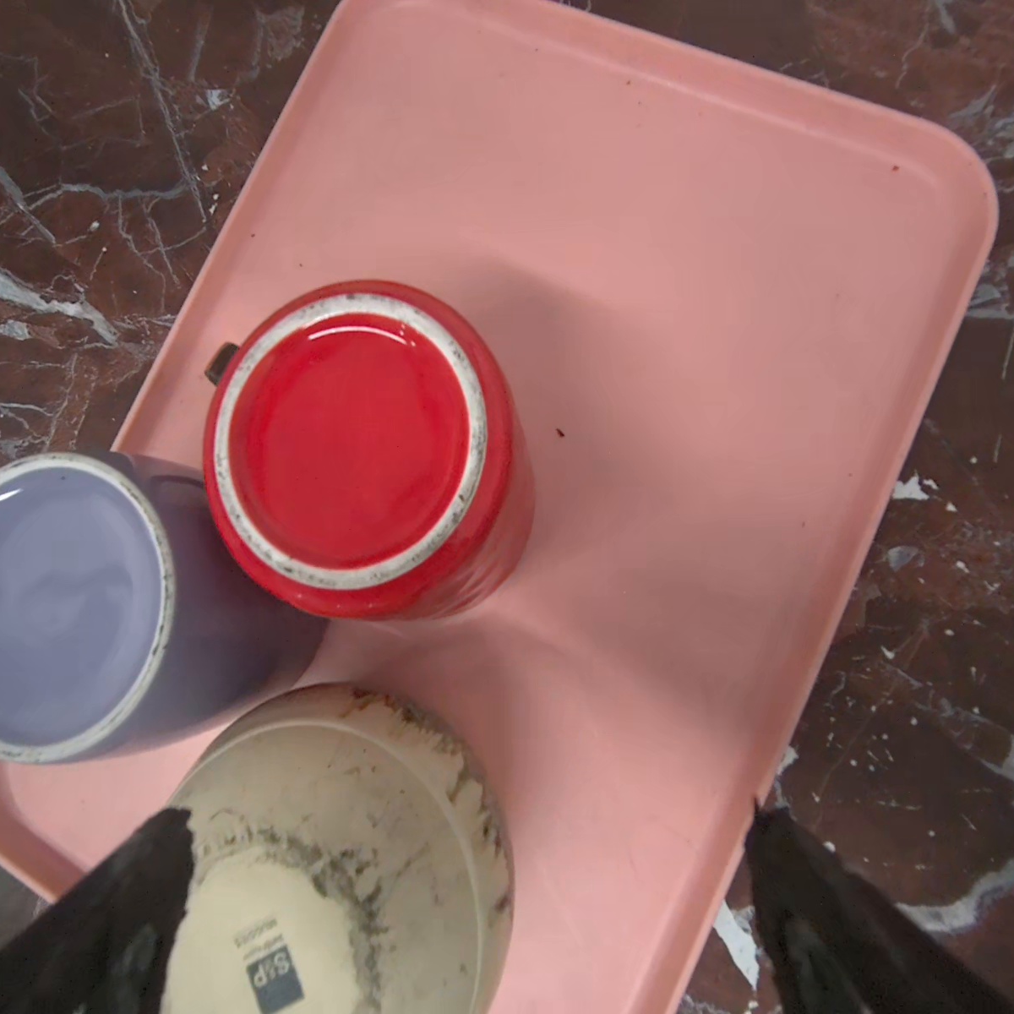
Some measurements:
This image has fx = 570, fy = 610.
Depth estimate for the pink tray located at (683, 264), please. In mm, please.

222 millimetres

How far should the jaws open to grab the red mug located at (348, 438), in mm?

79 millimetres

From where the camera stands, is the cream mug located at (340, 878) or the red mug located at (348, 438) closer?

The cream mug

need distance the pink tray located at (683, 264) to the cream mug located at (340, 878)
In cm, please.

22 centimetres

